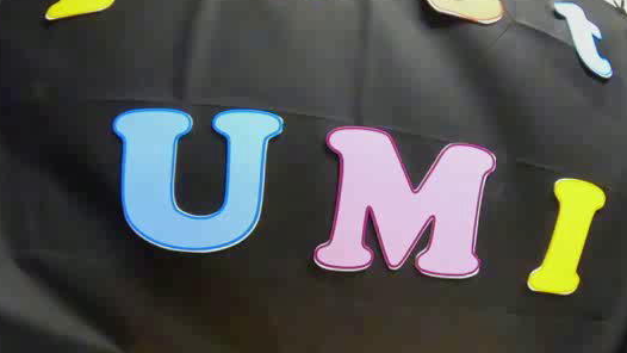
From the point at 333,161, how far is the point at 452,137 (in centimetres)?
24.6

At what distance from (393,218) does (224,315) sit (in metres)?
0.411

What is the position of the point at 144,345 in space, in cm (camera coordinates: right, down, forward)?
(-37.6, 41.6, 71.1)

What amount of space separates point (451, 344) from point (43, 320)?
928mm

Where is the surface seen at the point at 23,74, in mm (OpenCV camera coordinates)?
(-665, -331, 699)

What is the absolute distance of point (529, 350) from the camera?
2.407 ft

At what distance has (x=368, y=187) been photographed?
2.373 feet

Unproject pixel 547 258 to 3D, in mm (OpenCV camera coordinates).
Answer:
(533, 171, 729)

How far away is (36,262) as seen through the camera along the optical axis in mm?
667

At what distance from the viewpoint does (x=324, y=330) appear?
2.388ft

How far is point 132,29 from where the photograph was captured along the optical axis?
727 millimetres

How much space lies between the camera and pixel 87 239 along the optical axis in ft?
2.293

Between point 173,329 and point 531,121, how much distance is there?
0.930 metres

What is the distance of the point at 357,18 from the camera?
0.745 m

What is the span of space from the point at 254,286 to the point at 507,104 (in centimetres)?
68.3

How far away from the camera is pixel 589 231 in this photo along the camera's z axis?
0.731 meters

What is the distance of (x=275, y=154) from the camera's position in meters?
0.724

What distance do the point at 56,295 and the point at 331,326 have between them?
24.69 inches
